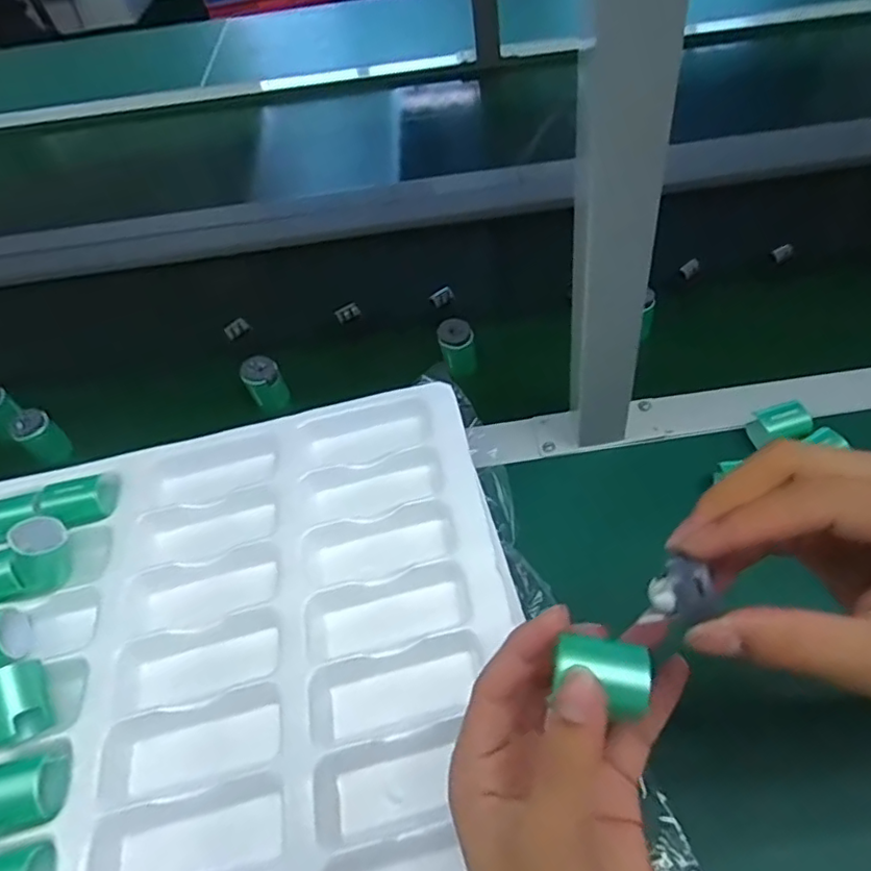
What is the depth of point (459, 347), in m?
0.535
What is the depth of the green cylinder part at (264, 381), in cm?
53.7
